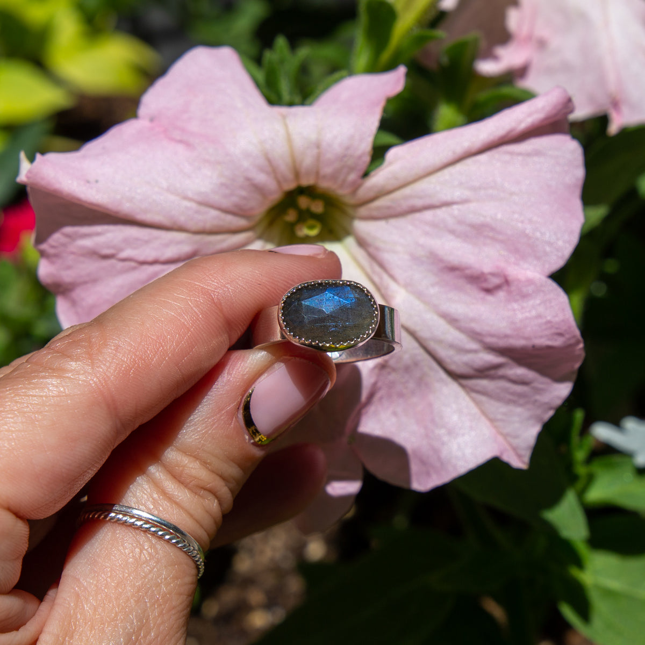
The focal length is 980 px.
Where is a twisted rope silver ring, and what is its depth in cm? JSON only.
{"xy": [148, 527], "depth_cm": 14.1}
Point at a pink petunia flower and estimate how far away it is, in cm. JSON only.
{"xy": [380, 233], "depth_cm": 15.8}
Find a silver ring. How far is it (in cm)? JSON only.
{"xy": [331, 321], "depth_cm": 13.8}
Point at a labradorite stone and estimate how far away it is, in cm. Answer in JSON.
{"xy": [329, 314], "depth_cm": 13.8}
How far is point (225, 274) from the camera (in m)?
0.145
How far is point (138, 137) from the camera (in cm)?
15.0
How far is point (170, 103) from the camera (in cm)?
15.1
